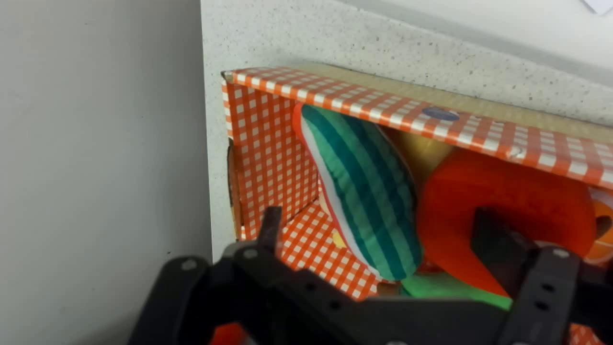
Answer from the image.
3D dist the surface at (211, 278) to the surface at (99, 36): 312 mm.
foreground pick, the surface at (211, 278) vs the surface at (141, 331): The surface at (141, 331).
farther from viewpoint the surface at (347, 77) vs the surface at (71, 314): The surface at (71, 314).
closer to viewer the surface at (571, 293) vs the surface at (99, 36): The surface at (571, 293).
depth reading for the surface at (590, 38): 314 mm.
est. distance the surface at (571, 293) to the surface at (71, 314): 527 mm.
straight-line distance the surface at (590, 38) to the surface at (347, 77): 248 mm.
